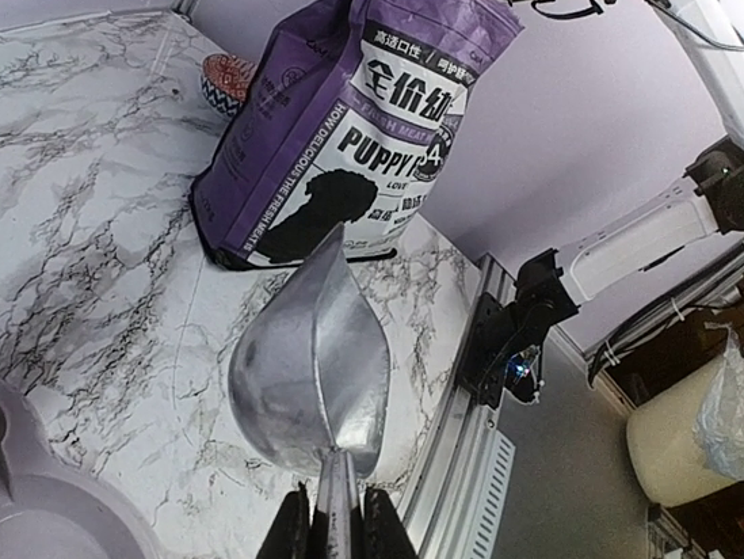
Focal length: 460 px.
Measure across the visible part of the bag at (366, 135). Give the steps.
Real size ~ 18.0 cm
Endpoints: (257, 73), (436, 175)
Apparent size = sqrt((436 - 257)**2 + (175 - 73)**2) = 206 px
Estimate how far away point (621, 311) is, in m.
0.693
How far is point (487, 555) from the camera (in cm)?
37.8
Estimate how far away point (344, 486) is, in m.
0.088
